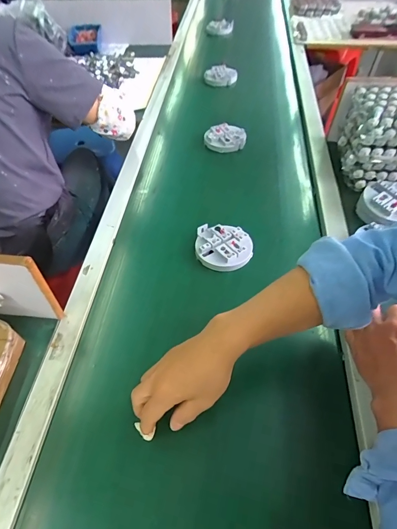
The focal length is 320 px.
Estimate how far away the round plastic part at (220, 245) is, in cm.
59.9
